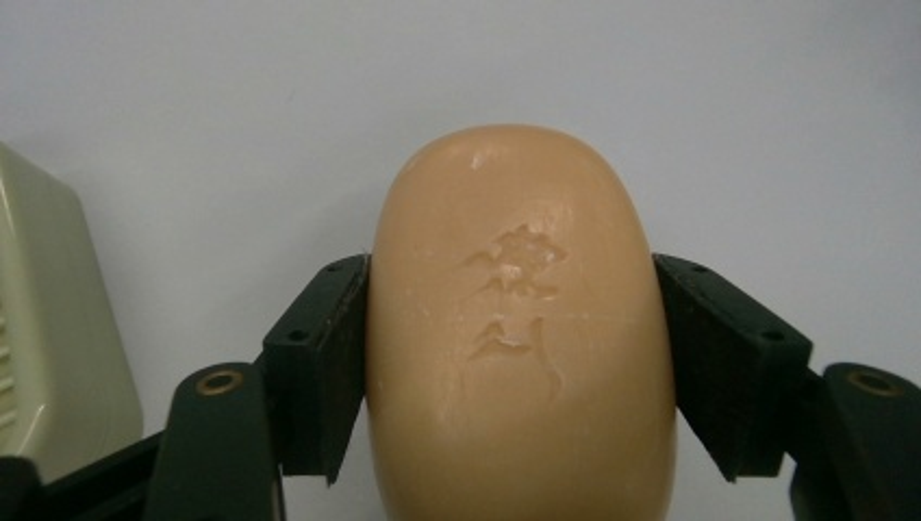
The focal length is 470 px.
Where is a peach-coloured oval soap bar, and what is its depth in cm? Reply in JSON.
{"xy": [522, 396], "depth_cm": 7.1}
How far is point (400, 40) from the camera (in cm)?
20.5
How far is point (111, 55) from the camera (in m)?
0.201
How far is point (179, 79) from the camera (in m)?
0.194
